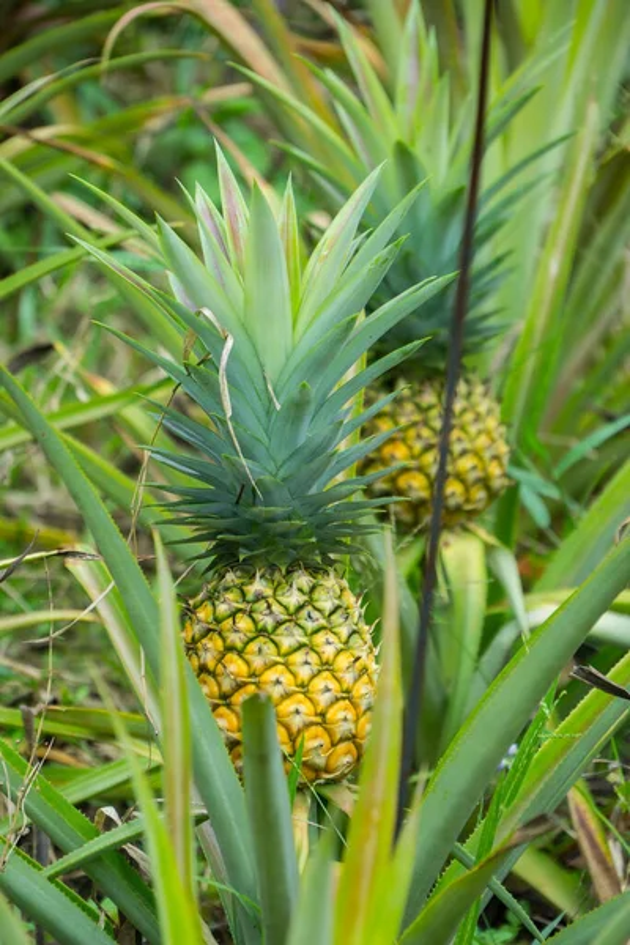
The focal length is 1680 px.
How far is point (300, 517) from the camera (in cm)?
96.7
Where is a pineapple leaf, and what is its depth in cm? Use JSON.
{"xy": [266, 287], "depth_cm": 91.2}
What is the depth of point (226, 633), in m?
0.949
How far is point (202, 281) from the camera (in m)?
0.915
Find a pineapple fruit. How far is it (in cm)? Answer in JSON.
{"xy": [277, 459], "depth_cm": 95.5}
